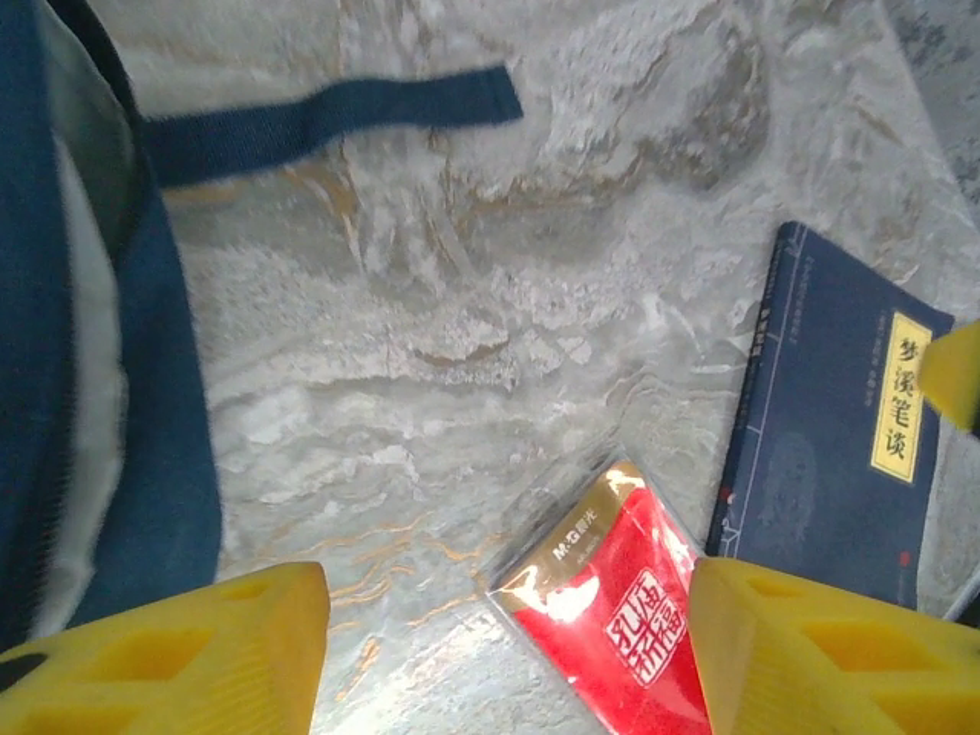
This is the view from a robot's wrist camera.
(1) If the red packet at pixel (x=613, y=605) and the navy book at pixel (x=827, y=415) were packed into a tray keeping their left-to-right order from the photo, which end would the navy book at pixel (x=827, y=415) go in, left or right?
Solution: right
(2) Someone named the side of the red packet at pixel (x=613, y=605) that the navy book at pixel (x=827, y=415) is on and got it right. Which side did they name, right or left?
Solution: right
